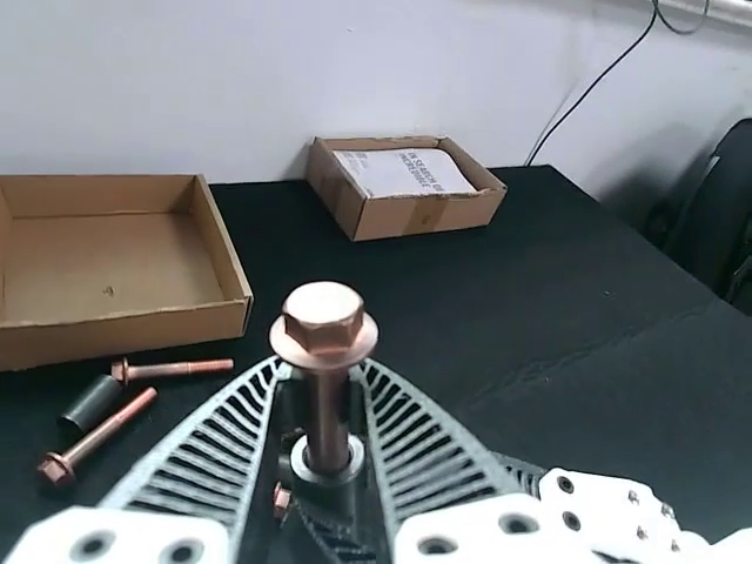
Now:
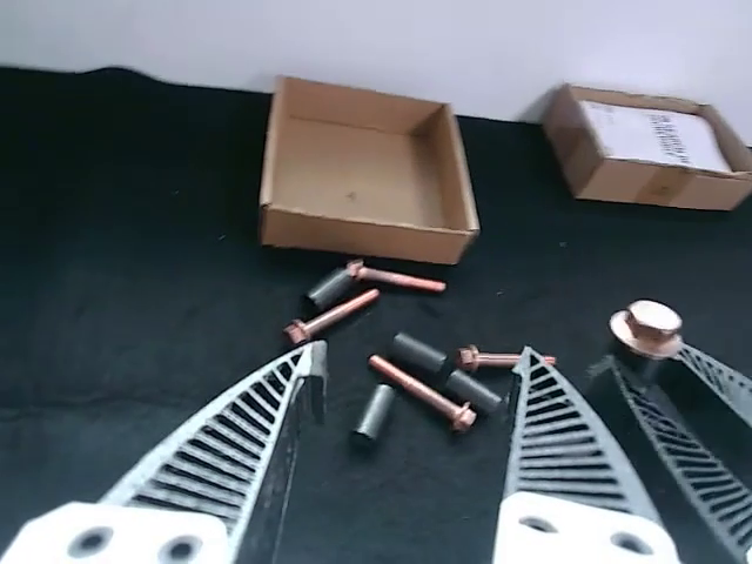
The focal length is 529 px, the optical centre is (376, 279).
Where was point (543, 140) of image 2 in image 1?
[311, 193]
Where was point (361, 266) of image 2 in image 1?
[127, 366]
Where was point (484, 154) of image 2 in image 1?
[254, 217]
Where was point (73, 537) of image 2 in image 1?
on the gripper
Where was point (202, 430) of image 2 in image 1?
on the gripper
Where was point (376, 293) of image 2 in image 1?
[152, 391]
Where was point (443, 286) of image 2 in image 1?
[231, 362]
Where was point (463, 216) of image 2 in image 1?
[237, 284]
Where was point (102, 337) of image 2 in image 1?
out of view
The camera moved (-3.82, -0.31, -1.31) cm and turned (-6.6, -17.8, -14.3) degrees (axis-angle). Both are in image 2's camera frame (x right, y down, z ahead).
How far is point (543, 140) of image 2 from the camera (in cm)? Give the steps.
In image 1: (311, 193)
Lens distortion: small
With the camera's turn undone = (311, 193) rotated by (6.6, 17.8, 14.3) degrees = (508, 134)
Disparity in x = 508 - 543 = -35 px
Pixels from centre = 508 - 376 = 132 px
Depth = (focal length × move right - pixels from centre × move ahead) / disparity = (529 × (-3.82) - 132 × (-1.31)) / (-35) = (-2020.78 - (-172.92)) / (-35) = -1847.86 / (-35) = 52.8 cm
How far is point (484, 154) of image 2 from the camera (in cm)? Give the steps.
In image 1: (254, 217)
Lens distortion: small
With the camera's turn undone = (254, 217) rotated by (6.6, 17.8, 14.3) degrees = (445, 148)
Disparity in x = 445 - 484 = -39 px
Pixels from centre = 445 - 376 = 69 px
Depth = (focal length × move right - pixels from centre × move ahead) / disparity = (529 × (-3.82) - 69 × (-1.31)) / (-39) = (-2020.78 - (-90.39)) / (-39) = -1930.39 / (-39) = 49.5 cm
